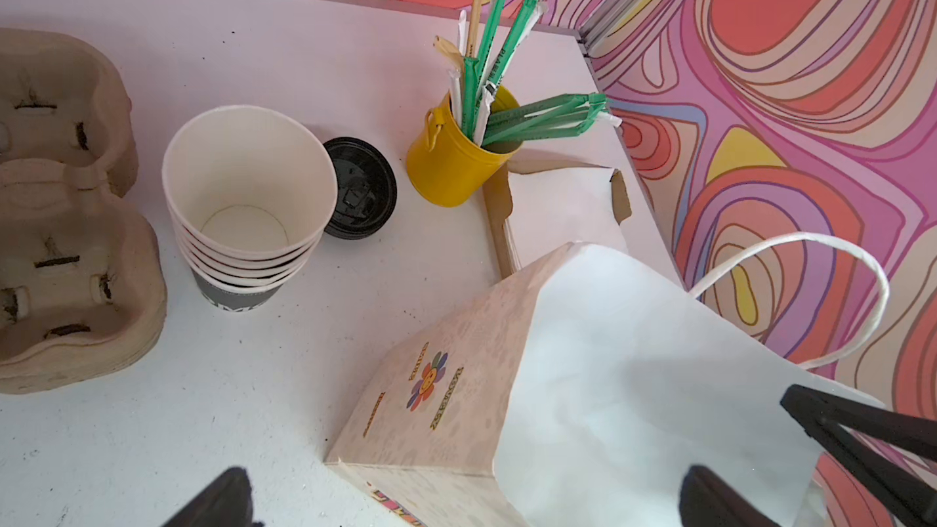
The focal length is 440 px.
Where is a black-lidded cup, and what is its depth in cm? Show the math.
Position in the image: (361, 189)
Edge pixels: (360, 139), (361, 238)
Span in the image = sqrt((361 - 360)^2 + (238 - 139)^2) = 99 px
Physical span ≈ 9.4 cm
Distance from the camera = focal length * physical span / span in the image = 440 * 9.4 / 99 = 41.8 cm
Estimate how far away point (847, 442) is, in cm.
18.9
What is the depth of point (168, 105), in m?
0.41
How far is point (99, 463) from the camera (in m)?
0.30
